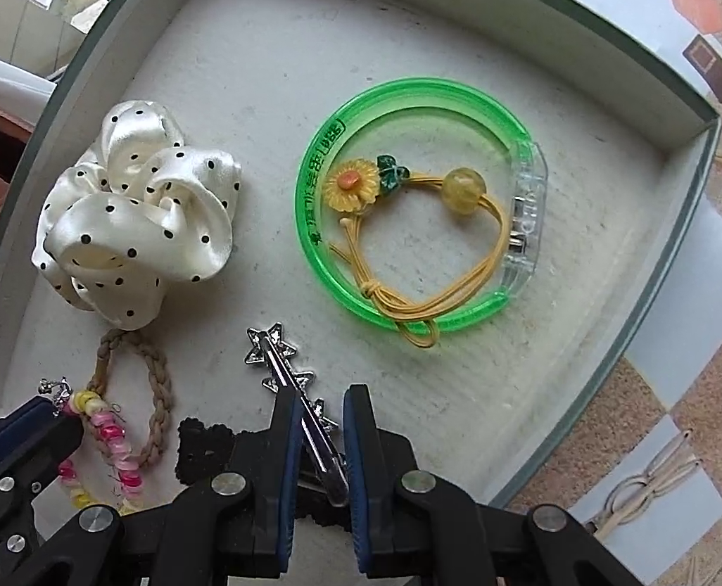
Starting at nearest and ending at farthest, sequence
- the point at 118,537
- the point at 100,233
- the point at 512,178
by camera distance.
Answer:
the point at 118,537 → the point at 100,233 → the point at 512,178

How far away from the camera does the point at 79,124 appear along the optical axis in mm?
147

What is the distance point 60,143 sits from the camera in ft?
0.473

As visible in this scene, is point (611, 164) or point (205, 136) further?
point (205, 136)

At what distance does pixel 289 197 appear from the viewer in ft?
0.462

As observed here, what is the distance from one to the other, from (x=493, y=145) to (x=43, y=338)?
0.212 m

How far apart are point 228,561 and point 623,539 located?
14.3 centimetres

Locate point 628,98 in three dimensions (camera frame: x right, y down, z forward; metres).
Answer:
(0.086, -0.060, 0.108)

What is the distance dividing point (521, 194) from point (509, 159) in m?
0.019

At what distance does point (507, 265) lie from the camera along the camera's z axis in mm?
115

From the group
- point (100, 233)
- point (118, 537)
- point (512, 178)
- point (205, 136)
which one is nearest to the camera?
point (118, 537)

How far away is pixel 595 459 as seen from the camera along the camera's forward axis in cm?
12.5

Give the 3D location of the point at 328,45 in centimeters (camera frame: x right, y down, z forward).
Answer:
(-1.0, -9.0, 13.8)

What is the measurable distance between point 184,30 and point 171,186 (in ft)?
0.312

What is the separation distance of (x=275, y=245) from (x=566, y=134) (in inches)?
4.10

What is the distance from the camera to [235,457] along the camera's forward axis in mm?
88

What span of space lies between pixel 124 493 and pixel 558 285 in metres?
0.188

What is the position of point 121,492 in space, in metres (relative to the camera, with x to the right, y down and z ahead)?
(-0.104, 0.090, 0.156)

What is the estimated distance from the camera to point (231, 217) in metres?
0.135

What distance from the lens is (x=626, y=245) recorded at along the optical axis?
11.9 cm

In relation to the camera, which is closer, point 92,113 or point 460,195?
point 460,195

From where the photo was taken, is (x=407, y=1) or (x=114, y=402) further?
(x=114, y=402)

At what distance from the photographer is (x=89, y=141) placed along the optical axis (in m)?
0.157
